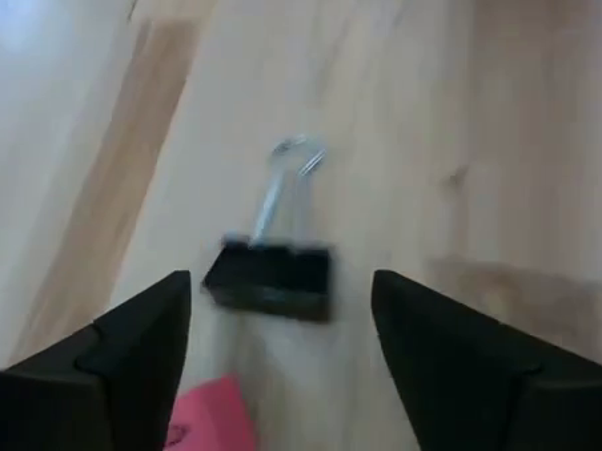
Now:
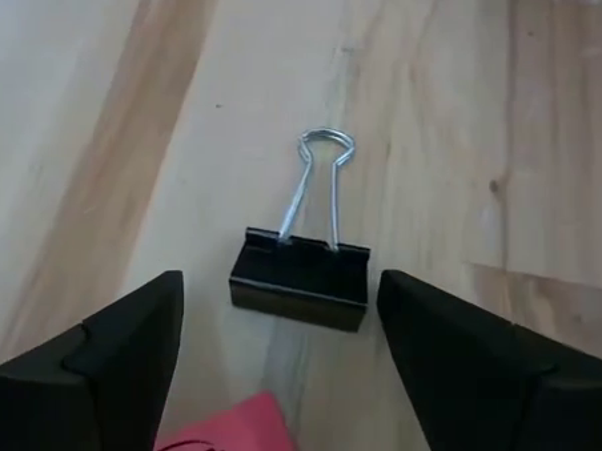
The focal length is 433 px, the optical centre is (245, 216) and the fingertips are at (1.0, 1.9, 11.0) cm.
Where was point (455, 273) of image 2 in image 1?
[412, 265]
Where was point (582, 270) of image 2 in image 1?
[538, 259]
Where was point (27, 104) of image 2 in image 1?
[49, 131]
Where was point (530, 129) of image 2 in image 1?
[490, 123]
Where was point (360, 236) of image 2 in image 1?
[323, 235]
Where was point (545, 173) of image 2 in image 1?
[504, 165]
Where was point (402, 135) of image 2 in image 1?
[365, 137]
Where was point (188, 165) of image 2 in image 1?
[175, 179]
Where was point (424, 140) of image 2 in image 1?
[385, 141]
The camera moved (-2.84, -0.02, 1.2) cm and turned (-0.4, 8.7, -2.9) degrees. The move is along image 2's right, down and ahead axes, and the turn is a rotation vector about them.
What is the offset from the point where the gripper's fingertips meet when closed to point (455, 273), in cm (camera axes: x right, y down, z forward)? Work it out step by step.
Match in image 1: (412, 265)
Lens distortion: small
Without the rotation = (412, 265) rotated by (0.4, -8.7, 2.9) degrees = (338, 266)
Shift in x = 338 − 455 = -117 px
Pixels from centre = 338 − 245 = 93 px
Depth = (focal length × move right − pixels from centre × move ahead) ÷ shift = (433 × (-2.84) − 93 × 1.2) ÷ (-117) = (-1229.72 − 111.6) ÷ (-117) = -1341.32 ÷ (-117) = 11.5 cm
Right of the camera = (x − centre x) × depth ÷ focal length = (455 − 245) × 11.5 ÷ 433 = 5.6 cm
Down from the camera = (y − centre y) × depth ÷ focal length = (273 − 216) × 11.5 ÷ 433 = 1.5 cm
Offset = (right, down, depth) − fingertips = (5.6, 1.5, 11.5) − (1.0, 1.9, 11.0) = (4.6, -0.4, 0.5) cm
Between the fingers? maybe
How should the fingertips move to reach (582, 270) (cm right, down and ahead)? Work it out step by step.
Match in image 1: (538, 259)
Lens distortion: small
Without the rotation = (538, 259) rotated by (0.4, -8.7, 2.9) degrees = (448, 264)
Shift in x = 448 − 582 = -134 px
Pixels from centre = 448 − 245 = 203 px
Depth = (focal length × move right − pixels from centre × move ahead) ÷ shift = (433 × (-2.84) − 203 × 1.2) ÷ (-134) = (-1229.72 − 243.6) ÷ (-134) = -1473.32 ÷ (-134) = 11.0 cm
Right of the camera = (x − centre x) × depth ÷ focal length = (582 − 245) × 11.0 ÷ 433 = 8.6 cm
Down from the camera = (y − centre y) × depth ÷ focal length = (270 − 216) × 11.0 ÷ 433 = 1.4 cm
Offset = (right, down, depth) − fingertips = (8.6, 1.4, 11.0) − (1.0, 1.9, 11.0) = (7.6, -0.5, 0.0) cm
Between the fingers? no
